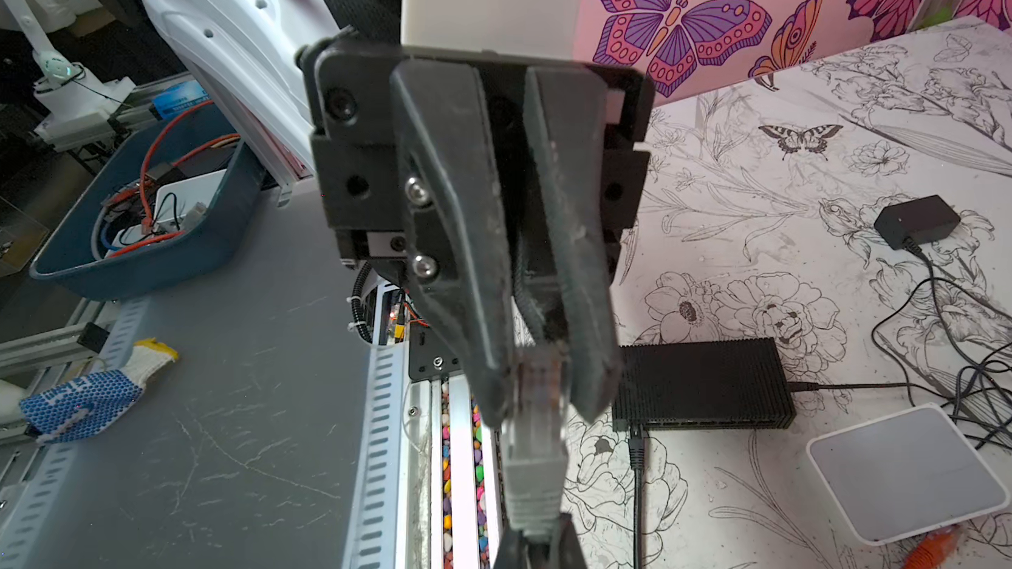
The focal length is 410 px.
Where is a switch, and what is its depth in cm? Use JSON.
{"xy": [700, 382], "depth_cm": 34.1}
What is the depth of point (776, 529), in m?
0.300
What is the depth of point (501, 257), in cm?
7.1
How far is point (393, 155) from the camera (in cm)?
11.6
